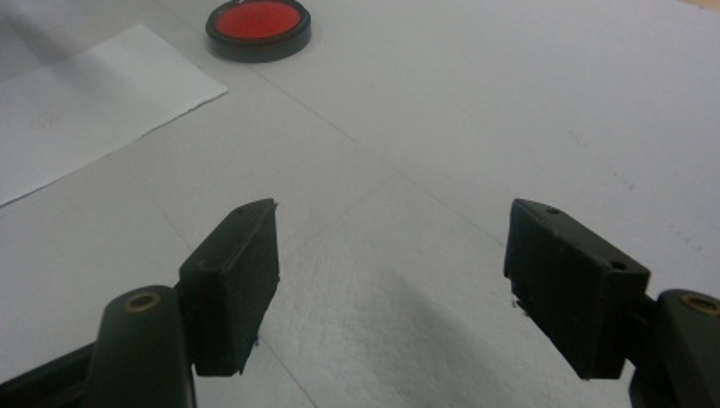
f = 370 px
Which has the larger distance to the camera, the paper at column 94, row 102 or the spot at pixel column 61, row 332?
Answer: The paper at column 94, row 102
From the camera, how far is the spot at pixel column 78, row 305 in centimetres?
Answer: Roughly 13 centimeters
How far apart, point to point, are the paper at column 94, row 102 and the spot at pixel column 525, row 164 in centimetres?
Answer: Roughly 24 centimeters
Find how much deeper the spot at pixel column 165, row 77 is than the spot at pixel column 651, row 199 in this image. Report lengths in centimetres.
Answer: Roughly 6 centimeters
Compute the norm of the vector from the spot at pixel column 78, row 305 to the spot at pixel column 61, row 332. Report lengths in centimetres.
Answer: Roughly 1 centimeter
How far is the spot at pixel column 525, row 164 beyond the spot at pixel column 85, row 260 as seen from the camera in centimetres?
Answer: Roughly 3 centimeters
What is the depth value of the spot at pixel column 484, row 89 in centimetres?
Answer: Roughly 22 centimeters
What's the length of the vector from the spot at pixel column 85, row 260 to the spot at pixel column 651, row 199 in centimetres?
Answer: Roughly 24 centimeters
